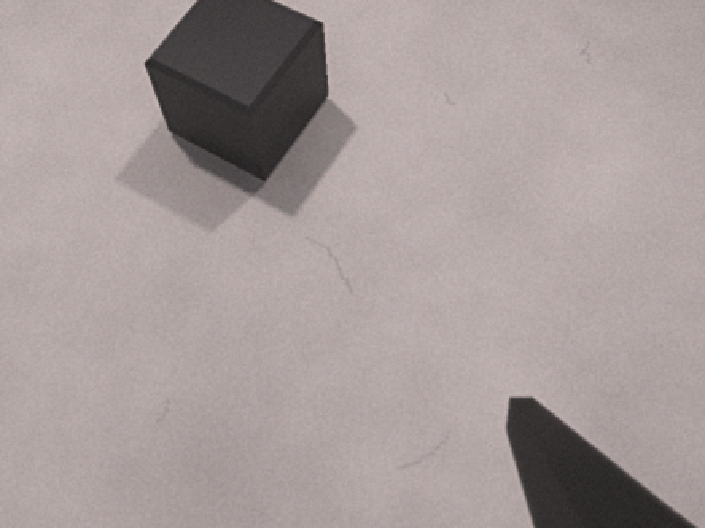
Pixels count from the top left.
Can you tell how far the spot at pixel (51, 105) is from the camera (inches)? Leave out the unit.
8.4
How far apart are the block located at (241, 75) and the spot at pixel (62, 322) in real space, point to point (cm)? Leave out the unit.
6.4
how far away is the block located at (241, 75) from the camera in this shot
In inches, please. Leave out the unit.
7.2
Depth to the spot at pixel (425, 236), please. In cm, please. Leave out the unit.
19.6
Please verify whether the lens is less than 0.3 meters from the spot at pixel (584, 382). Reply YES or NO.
YES.
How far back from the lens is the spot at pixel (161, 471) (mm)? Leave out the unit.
175
